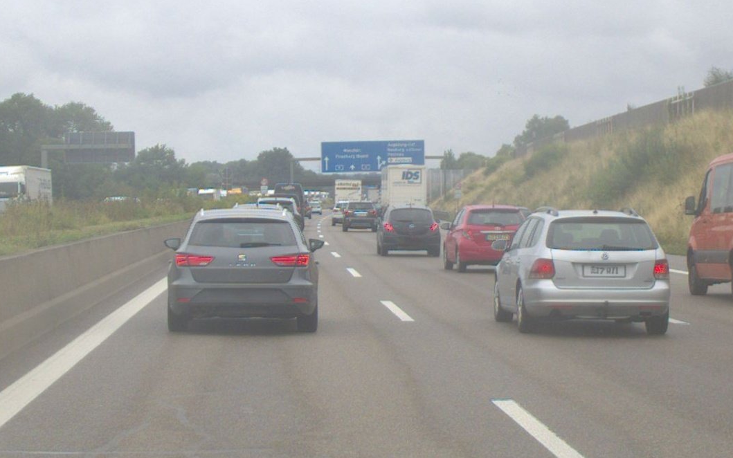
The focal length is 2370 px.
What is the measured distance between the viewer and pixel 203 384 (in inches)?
772

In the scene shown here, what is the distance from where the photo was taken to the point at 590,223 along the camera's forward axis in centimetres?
2607

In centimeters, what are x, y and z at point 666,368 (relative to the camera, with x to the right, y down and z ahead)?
(280, 130, 2231)

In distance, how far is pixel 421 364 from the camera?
22259 millimetres

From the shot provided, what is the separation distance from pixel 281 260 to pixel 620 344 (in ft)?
12.7

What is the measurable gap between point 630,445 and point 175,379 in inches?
232

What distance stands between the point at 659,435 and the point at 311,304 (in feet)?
30.5

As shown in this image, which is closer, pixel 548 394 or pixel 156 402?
pixel 156 402

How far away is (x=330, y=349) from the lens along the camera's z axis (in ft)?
81.2

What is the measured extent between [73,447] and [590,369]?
8421 mm

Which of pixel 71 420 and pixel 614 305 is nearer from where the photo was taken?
pixel 71 420

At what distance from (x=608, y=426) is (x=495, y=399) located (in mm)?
2163

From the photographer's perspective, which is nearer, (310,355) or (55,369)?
(55,369)

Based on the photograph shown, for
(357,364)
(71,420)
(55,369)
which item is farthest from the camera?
(357,364)

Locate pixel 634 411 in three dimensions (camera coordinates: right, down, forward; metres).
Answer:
(2.00, 1.35, 17.79)

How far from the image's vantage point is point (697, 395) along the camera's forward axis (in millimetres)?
19296

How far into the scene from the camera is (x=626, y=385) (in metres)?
20.2

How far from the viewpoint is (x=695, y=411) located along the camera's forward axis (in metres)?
17.8

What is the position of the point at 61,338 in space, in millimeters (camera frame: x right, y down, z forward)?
(-3304, 1183, 25578)

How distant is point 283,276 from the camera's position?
25.2m

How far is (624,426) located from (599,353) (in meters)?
8.14

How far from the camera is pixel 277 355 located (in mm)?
23222

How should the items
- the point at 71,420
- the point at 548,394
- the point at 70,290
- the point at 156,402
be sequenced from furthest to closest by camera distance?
the point at 70,290
the point at 548,394
the point at 156,402
the point at 71,420
